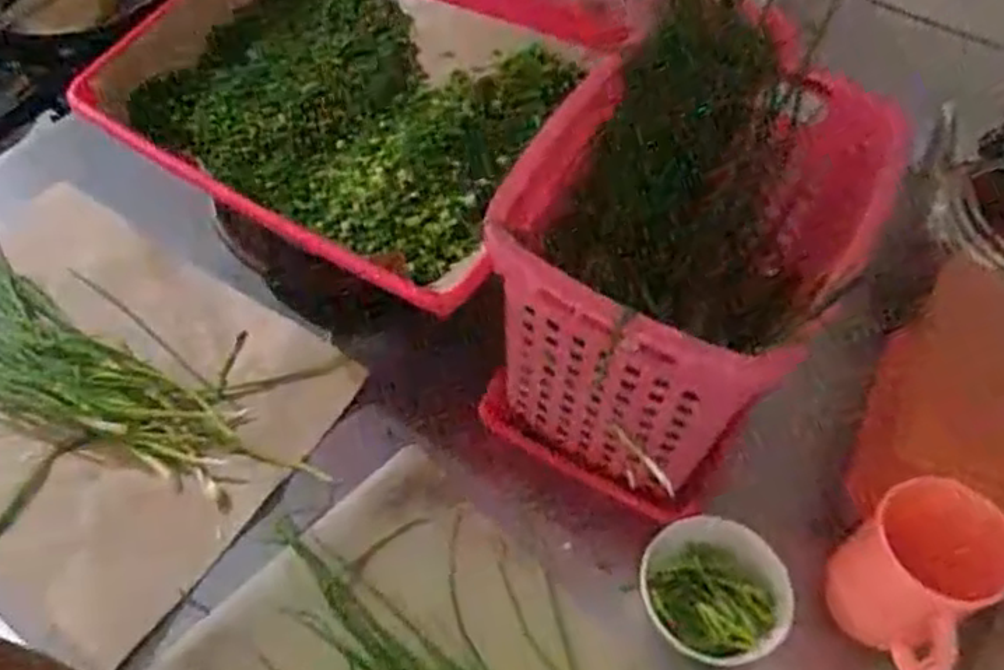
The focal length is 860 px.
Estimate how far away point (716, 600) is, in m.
0.54
